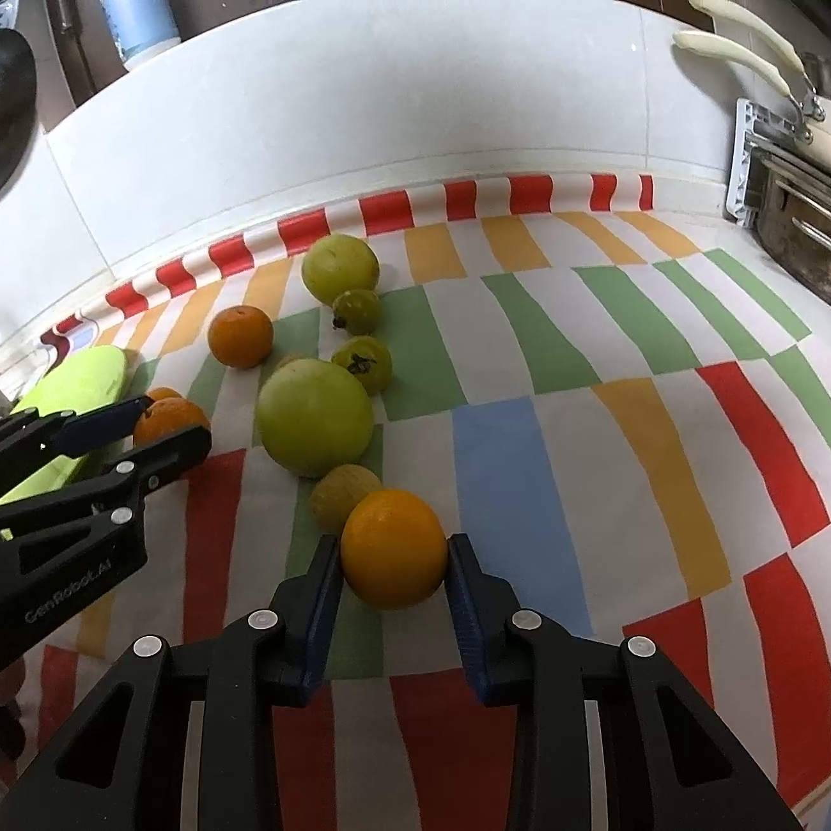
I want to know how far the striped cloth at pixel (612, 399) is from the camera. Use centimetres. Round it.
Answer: approximately 17 centimetres
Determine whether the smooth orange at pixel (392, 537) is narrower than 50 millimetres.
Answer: yes
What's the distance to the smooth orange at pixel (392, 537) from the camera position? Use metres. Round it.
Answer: approximately 0.11 metres
